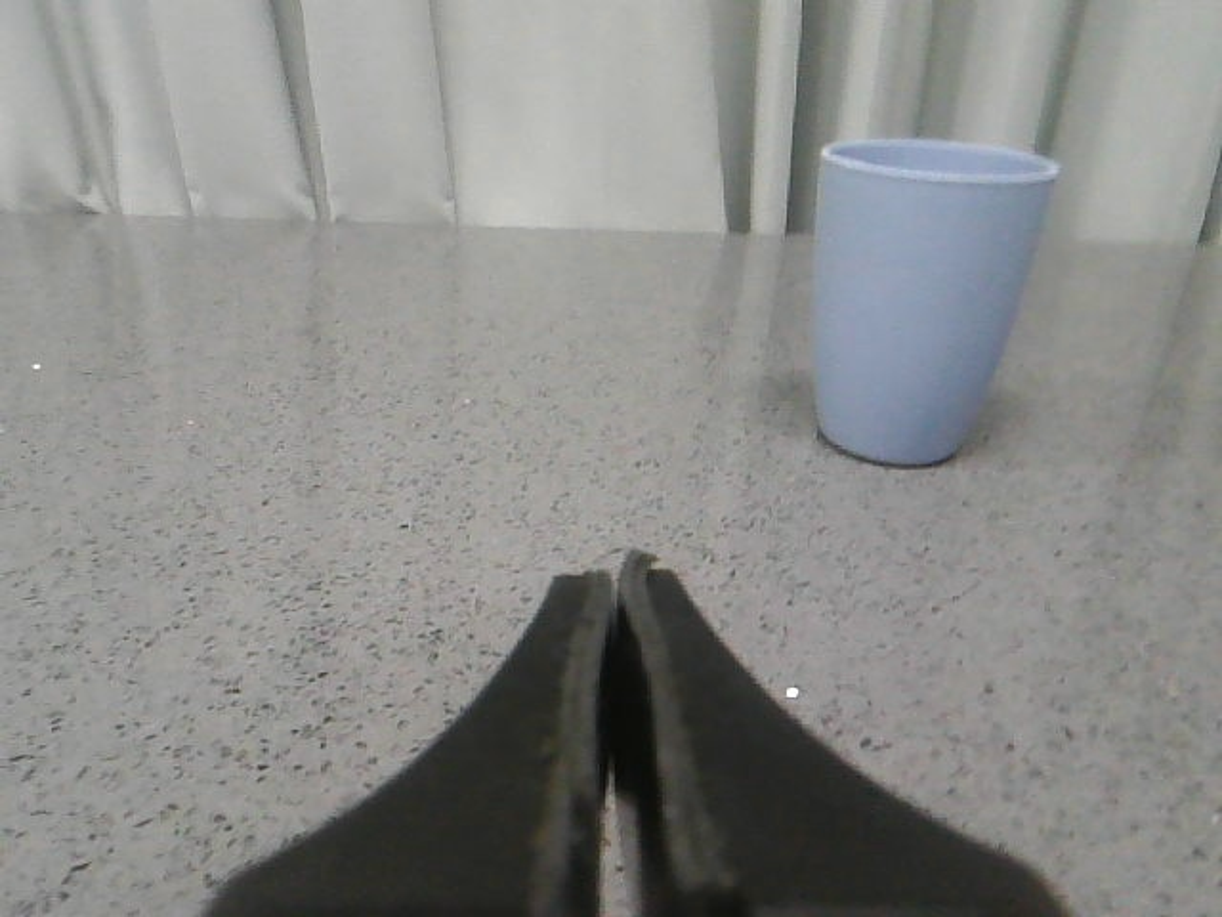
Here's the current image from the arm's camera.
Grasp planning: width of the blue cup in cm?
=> ~6.8 centimeters.
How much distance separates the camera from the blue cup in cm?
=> ~30.0 centimeters.
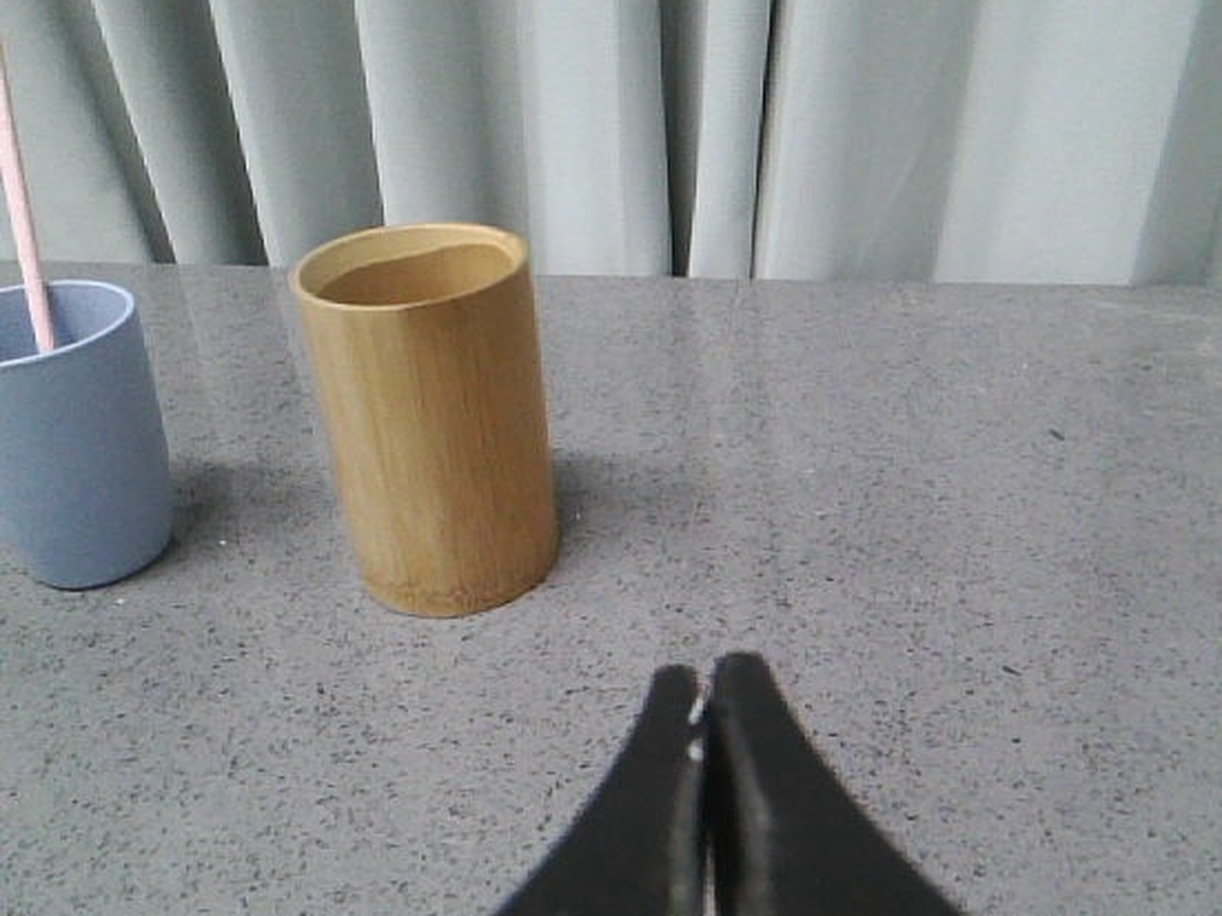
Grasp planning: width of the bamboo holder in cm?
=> ~7.6 centimeters.
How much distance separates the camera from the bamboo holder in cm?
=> ~34.8 centimeters.
